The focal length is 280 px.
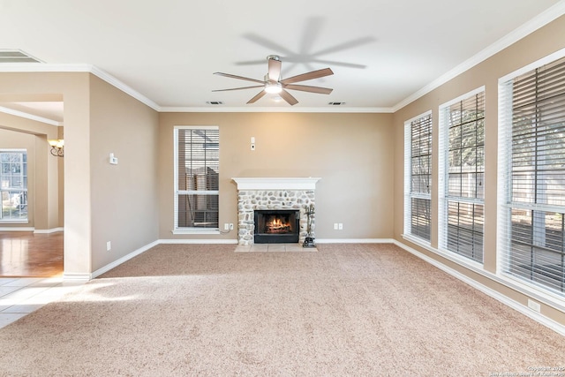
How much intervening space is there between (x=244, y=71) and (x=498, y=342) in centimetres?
396

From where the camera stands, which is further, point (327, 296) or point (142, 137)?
point (142, 137)

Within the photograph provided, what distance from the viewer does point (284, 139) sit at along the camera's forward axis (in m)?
5.74

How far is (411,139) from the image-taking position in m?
5.20

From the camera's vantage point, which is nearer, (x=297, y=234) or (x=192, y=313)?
(x=192, y=313)

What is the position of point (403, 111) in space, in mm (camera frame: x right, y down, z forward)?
(2340, -1491, 5383)

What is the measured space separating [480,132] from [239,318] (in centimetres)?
353

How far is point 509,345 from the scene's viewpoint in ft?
7.17

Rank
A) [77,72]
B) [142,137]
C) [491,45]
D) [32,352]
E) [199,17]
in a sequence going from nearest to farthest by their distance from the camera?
[32,352]
[199,17]
[491,45]
[77,72]
[142,137]

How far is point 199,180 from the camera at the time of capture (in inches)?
230

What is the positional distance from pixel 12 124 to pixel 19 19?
15.7 feet

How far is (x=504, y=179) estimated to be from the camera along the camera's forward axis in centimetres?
300

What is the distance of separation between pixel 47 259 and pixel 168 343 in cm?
381

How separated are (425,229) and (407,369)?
10.8 ft

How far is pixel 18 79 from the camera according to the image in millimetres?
3645

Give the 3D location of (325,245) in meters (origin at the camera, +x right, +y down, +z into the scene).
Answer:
(0.86, 1.15, 5.55)

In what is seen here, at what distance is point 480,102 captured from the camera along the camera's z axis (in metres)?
3.42

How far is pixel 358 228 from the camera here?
579cm

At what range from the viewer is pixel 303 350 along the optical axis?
2146 mm

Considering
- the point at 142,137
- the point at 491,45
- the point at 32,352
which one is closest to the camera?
the point at 32,352

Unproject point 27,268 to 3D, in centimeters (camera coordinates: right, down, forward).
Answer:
(-374, 118, 407)

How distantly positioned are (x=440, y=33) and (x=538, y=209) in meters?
1.97
